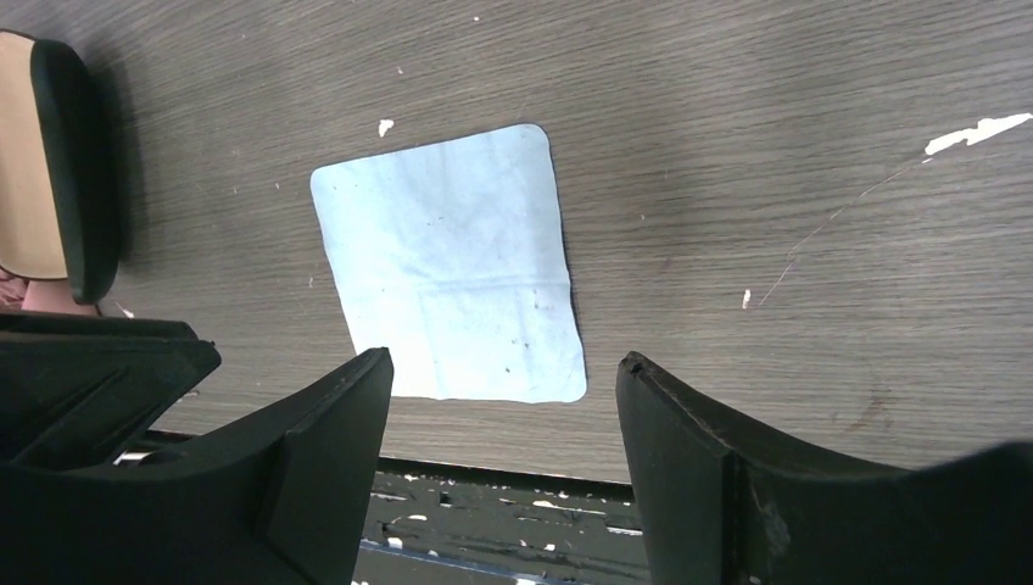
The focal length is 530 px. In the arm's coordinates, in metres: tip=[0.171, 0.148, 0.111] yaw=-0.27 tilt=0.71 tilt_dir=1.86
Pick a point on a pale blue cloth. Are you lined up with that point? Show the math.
Pale blue cloth: at (439, 212)
Where the gripper would land if it went straight down: (596, 279)
Gap right in the image: about -0.080 m
Gap up in the image: about 0.027 m
Image right, in the arm's axes = (cos(yaw), sin(yaw)) = (cos(-0.27), sin(-0.27)) = (0.964, -0.267)
Image up, in the arm's axes = (-sin(yaw), cos(yaw)) = (0.267, 0.964)
Move = gap right * image right + gap up * image up = -0.080 * (0.964, -0.267) + 0.027 * (0.267, 0.964) = (-0.070, 0.047) m
Goal = tip + move = (0.171, 0.148) + (-0.070, 0.047) = (0.101, 0.195) m
Distance to move = sqrt((-0.070)^2 + 0.047^2) = 0.084 m
Lined up (within 0.02 m)? 0.084 >= 0.02, so no
